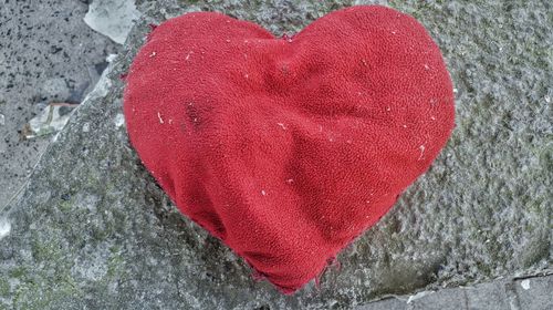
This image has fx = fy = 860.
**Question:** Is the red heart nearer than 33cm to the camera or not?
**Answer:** no

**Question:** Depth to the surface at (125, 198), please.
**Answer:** about 81.6cm

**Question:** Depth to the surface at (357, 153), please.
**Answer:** about 64.3cm

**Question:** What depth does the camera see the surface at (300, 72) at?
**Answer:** about 66.3cm

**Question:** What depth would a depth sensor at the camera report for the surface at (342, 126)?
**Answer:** about 64.5cm

